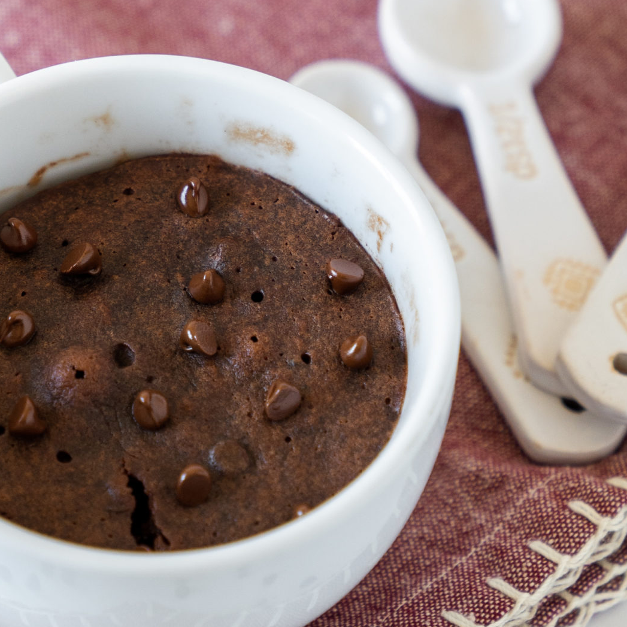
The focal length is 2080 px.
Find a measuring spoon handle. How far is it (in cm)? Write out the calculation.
Location: (532, 222)
Edges: (502, 84), (563, 391)
Size in pixels = √((563 - 502)² + (391 - 84)²) = 313 px
Physical size ≈ 5.6 cm
Depth = focal length × physical size / size in pixels = 2080 × 5.6 / 313 = 37.2 cm
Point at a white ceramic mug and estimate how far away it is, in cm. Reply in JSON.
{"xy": [66, 141], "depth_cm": 33.3}
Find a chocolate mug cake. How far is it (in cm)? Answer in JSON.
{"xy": [161, 357], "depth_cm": 32.1}
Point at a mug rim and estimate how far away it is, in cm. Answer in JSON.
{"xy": [103, 555], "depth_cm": 28.8}
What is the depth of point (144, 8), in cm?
41.2
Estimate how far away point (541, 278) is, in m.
0.367
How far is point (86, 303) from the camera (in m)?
0.326
